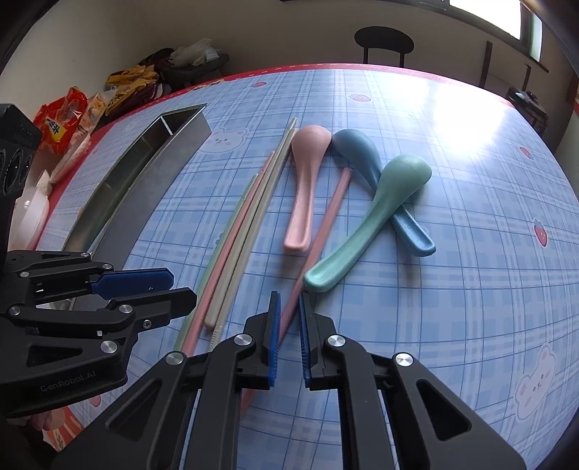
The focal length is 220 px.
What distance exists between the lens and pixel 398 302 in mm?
120

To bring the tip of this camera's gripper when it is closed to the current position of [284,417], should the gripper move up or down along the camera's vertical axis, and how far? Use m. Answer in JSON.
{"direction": "down", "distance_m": 0.065}

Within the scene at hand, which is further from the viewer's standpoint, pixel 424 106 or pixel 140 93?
pixel 140 93

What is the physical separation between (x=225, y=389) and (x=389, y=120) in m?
0.272

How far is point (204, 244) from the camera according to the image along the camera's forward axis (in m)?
0.165

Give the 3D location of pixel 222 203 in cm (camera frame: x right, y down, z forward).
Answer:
(-5.7, -3.2, 18.3)

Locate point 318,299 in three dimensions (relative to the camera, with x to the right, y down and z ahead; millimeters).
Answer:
(18, 36, 130)

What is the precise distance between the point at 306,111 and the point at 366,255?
19.4 cm

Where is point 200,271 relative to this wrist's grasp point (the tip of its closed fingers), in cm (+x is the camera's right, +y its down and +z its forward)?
(-6.6, -1.4, 2.5)

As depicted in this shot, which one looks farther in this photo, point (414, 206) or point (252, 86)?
point (252, 86)

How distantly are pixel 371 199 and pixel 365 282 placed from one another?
66 mm

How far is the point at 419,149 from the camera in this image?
0.178 m

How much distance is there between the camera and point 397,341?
0.357 feet

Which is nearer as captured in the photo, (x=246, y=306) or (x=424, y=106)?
(x=246, y=306)

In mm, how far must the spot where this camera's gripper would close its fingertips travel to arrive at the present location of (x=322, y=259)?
32

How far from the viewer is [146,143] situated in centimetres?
23.4

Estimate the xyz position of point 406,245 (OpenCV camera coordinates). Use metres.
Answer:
(0.076, 0.003, 0.129)

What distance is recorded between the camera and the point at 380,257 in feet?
0.445

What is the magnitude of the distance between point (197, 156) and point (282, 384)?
23.7 cm

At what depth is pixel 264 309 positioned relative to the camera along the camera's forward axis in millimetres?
133

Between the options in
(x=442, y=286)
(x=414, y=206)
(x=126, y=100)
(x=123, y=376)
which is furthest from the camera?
(x=126, y=100)

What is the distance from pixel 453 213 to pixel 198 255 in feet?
0.664

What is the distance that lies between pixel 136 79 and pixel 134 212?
93.1cm

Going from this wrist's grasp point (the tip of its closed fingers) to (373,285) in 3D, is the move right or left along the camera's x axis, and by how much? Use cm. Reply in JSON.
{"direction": "right", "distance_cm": 5.1}

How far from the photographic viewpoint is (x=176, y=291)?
110 millimetres

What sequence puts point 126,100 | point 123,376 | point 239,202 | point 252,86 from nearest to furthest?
1. point 123,376
2. point 239,202
3. point 252,86
4. point 126,100

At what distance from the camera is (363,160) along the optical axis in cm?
16.2
